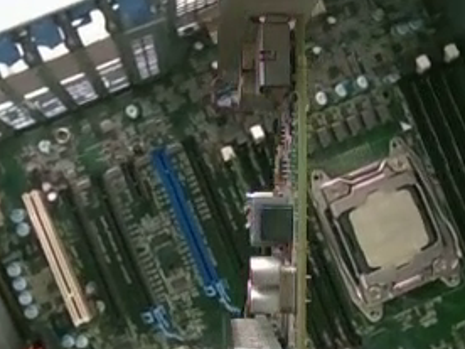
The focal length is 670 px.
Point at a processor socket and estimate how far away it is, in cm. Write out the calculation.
Location: (386, 228)
Endpoints: (360, 169), (414, 289)
Apparent size = √((414 - 360)² + (289 - 169)²) = 132 px
Actual size ≈ 8.3 cm
Depth = focal length × actual size / apparent size = 670 × 8.3 / 132 = 42.1 cm
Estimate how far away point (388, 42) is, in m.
0.430
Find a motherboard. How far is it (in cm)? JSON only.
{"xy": [113, 204], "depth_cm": 41.4}
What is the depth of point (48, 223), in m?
0.401
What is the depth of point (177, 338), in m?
0.415
